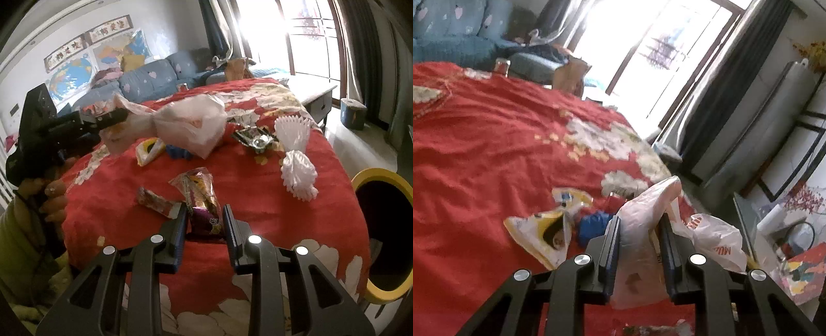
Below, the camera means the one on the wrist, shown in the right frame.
### Report the depth difference of the yellow wrapper at column 547, row 232 with respect to the thin white plastic bag at column 637, row 228.
[1] 16.4cm
[2] 5.4cm
[3] 9.4cm
[4] 3.1cm
[3] 9.4cm

### Is point column 677, row 33 set back farther from the camera than the red floral cloth at column 475, row 162?
[1] No
[2] Yes
[2] Yes

### Which object has the greater depth, the blue scrap at column 593, row 224 or point column 536, row 75?
[1] point column 536, row 75
[2] the blue scrap at column 593, row 224
[1] point column 536, row 75

### Does the camera see point column 560, row 170 at a greater distance than point column 747, row 53?
[1] No
[2] Yes
[1] No

### What distance is point column 694, row 168 from the camera at?
[1] 214.3cm
[2] 725.5cm
[3] 394.3cm
[4] 116.5cm
[1] 214.3cm

### Need the closer of point column 798, row 232 and point column 780, row 168 to the camera.
[1] point column 798, row 232
[2] point column 780, row 168
[1] point column 798, row 232

